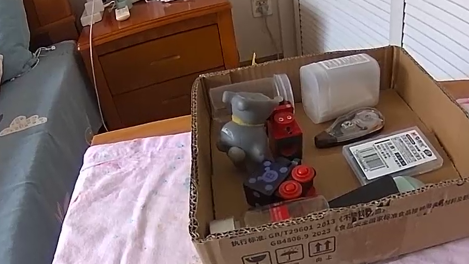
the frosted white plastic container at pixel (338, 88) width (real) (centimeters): 6
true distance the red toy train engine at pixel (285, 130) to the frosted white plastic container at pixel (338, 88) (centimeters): 9
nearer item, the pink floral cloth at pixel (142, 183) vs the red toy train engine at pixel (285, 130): red toy train engine
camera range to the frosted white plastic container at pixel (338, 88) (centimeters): 40
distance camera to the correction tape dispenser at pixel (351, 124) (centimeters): 40
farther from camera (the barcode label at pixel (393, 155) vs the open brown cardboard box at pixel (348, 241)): barcode label
